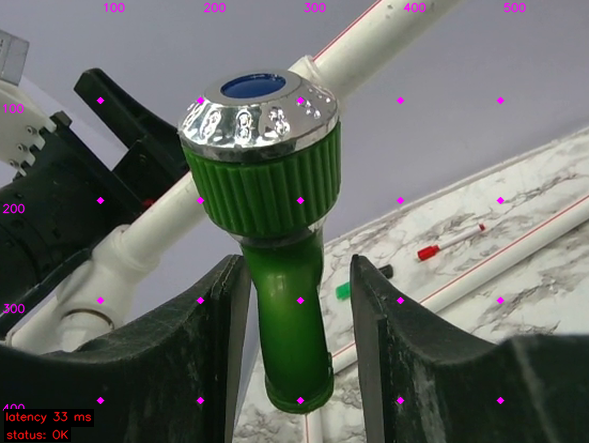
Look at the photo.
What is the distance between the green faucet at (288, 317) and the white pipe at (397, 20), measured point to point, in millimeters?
Somewhere around 135mm.
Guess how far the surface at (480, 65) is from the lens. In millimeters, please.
It's roughly 560mm from the lens.
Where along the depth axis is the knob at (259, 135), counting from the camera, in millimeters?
It's 94mm away.
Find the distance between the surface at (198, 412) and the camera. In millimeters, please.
It's about 89mm away.
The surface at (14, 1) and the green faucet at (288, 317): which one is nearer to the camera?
The green faucet at (288, 317) is closest.
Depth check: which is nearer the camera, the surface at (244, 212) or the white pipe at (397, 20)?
Should be the surface at (244, 212).
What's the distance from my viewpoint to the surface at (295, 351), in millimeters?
120mm or so.
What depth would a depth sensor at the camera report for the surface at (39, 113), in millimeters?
It's roughly 252mm from the lens.
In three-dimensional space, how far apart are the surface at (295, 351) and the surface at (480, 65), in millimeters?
Just about 569mm.
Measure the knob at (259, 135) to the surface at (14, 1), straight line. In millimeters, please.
My estimate is 767mm.
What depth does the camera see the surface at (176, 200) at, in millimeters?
Around 231mm.
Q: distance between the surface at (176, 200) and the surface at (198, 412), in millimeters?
Around 158mm.
